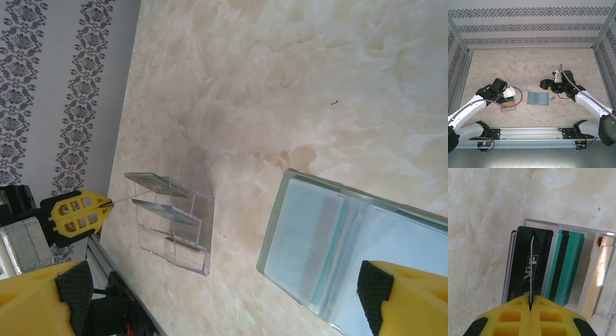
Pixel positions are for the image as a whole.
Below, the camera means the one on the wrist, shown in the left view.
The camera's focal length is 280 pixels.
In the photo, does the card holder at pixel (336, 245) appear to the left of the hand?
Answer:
No.
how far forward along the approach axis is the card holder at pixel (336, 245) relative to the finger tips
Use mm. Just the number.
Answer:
96
